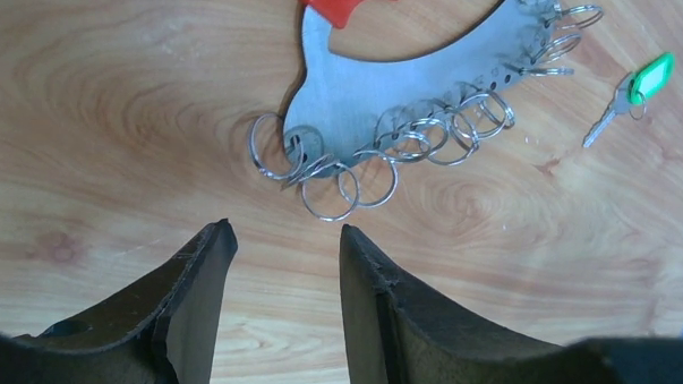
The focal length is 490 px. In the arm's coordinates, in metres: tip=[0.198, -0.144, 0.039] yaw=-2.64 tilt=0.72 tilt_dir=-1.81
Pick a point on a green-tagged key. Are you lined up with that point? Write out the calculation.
Green-tagged key: at (641, 84)
Spot straight below the gripper: (234, 193)
Offset right in the image ≈ 0.273 m
Offset up in the image ≈ 0.016 m
Image right, in the arm's axes = (cos(yaw), sin(yaw)) = (cos(-2.64), sin(-2.64)) = (-0.877, -0.481)
Image up, in the arm's axes = (-sin(yaw), cos(yaw)) = (0.481, -0.877)
Move = offset right · image right + offset up · image up = 0.273 · (-0.877, -0.481) + 0.016 · (0.481, -0.877) = (-0.232, -0.145) m
Target = tip + move = (0.198, -0.144) + (-0.232, -0.145) = (-0.034, -0.289) m
Length of the move = √((-0.232)² + (-0.145)²) = 0.274 m
Lined up (within 0.02 m)? 0.274 ≥ 0.02, so no
